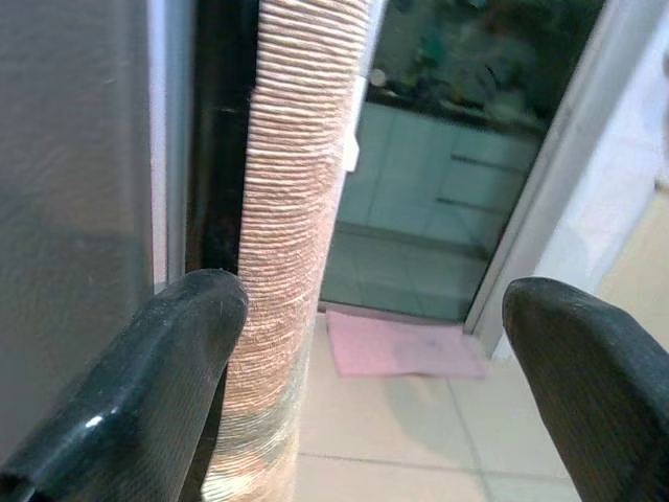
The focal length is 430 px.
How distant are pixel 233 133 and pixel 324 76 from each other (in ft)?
0.074

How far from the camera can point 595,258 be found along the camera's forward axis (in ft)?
3.764

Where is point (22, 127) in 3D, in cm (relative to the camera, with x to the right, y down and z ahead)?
(-6.4, -2.6, 8.6)

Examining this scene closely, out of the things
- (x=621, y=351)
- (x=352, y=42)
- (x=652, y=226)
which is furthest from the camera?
(x=652, y=226)

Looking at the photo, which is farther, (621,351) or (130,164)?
(130,164)

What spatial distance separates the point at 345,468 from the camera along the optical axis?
36.96 inches

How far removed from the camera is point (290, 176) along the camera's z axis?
0.328 ft

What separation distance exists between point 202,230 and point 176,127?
24mm

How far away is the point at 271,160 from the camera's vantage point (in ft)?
0.308

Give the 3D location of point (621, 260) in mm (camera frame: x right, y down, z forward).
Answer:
(744, 18, 1127)

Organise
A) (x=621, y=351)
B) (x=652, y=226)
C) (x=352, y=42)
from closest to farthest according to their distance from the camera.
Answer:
(x=621, y=351) < (x=352, y=42) < (x=652, y=226)

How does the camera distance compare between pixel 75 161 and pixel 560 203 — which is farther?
pixel 560 203

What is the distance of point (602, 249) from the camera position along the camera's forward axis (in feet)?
3.724

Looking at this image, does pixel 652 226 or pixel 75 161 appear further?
pixel 652 226

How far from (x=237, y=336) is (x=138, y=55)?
0.060 meters

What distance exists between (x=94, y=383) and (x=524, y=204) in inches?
49.16

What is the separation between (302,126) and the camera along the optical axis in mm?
94

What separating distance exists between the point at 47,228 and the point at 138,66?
0.045m

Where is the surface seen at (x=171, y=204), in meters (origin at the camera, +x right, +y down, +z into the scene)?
(-0.039, -0.011, 0.098)

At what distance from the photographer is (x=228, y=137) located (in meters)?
0.089

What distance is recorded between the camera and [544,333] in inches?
3.33

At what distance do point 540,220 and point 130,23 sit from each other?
1.203m

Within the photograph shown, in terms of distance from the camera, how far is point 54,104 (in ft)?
0.280
